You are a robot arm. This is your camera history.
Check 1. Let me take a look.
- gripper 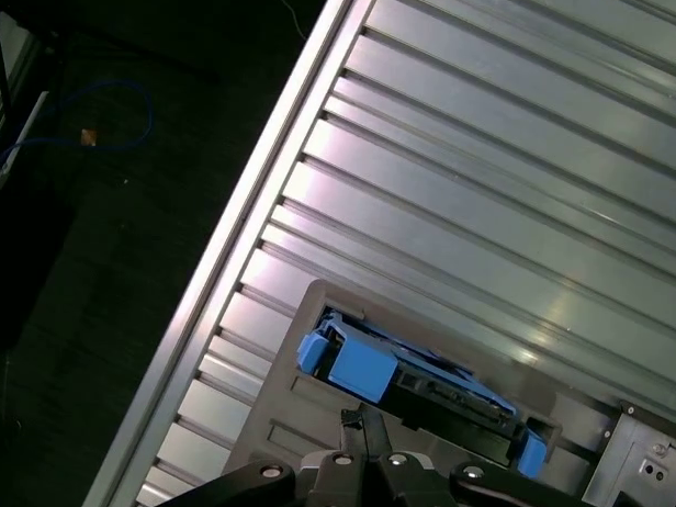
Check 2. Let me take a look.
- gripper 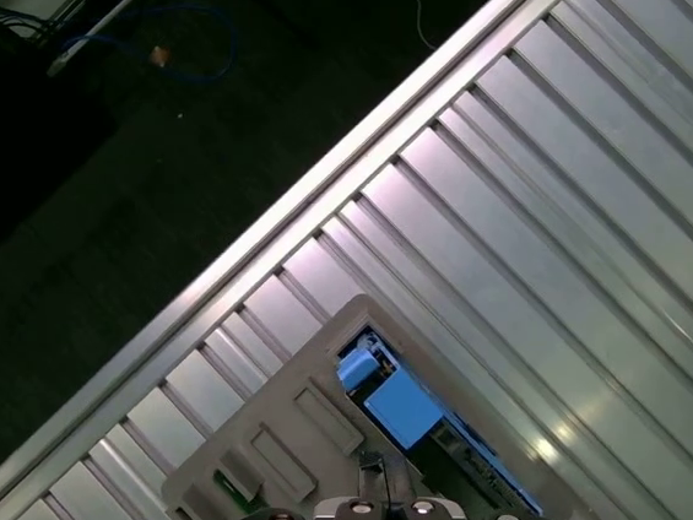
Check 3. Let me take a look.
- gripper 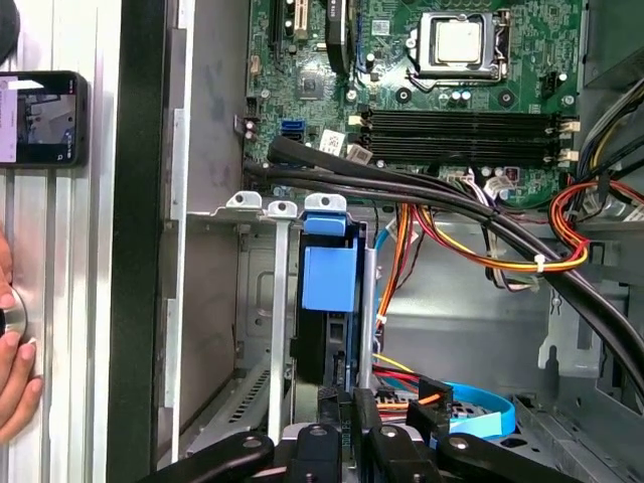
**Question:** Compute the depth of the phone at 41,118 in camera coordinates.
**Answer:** ~33.2cm

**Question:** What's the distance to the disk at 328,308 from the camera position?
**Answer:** ~16.5cm

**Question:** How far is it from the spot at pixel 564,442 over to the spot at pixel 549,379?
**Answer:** ~7.4cm

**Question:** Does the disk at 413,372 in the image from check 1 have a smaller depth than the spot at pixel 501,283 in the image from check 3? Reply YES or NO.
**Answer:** YES

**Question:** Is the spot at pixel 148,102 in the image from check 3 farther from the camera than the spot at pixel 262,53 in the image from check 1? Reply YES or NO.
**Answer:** NO

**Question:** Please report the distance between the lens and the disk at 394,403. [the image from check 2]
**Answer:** ~19.4cm

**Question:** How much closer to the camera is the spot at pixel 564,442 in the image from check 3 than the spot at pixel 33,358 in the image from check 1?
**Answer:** 89.9cm

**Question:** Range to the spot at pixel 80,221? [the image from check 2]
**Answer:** ~117.1cm

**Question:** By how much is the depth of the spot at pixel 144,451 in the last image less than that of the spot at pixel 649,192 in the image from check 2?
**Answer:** 19.7cm

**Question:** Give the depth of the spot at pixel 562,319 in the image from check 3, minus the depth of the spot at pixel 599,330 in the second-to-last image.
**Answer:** -9.6cm

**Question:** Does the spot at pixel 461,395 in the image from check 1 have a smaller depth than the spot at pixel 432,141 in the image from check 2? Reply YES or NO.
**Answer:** YES

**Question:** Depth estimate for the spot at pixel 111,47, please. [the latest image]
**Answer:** ~33.8cm

